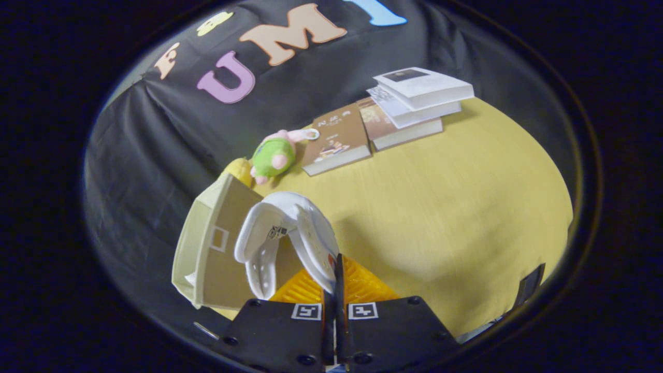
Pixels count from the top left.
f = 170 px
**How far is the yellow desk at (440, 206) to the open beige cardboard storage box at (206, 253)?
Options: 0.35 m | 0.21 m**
0.35 m

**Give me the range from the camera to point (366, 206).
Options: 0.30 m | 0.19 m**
0.30 m

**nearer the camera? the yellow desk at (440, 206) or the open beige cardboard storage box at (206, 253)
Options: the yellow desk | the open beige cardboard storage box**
the open beige cardboard storage box

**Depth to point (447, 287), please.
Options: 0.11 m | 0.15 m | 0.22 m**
0.15 m

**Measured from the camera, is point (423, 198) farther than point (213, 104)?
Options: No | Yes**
No

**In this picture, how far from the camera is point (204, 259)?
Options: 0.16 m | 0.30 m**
0.16 m

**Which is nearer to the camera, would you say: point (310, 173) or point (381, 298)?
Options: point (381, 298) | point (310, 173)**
point (381, 298)

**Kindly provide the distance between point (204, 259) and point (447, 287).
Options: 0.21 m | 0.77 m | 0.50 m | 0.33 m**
0.33 m

